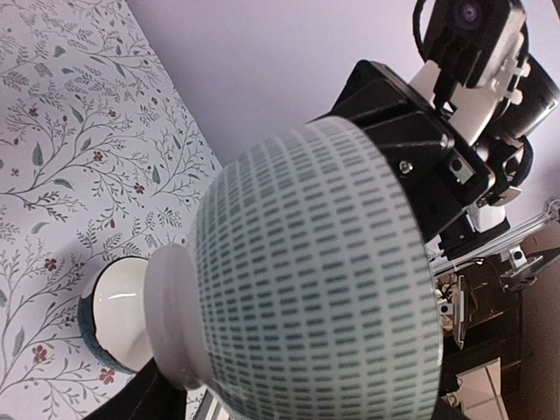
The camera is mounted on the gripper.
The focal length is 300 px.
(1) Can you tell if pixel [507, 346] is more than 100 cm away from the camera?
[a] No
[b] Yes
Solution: [b]
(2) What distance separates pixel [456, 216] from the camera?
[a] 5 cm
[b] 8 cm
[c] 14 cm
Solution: [c]
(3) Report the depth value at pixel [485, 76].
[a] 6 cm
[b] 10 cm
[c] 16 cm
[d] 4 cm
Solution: [b]
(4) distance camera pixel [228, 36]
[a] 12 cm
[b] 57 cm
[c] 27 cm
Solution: [b]
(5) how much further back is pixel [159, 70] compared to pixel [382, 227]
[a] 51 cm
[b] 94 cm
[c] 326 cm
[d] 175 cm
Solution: [a]
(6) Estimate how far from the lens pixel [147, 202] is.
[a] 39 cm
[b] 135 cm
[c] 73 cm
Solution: [a]
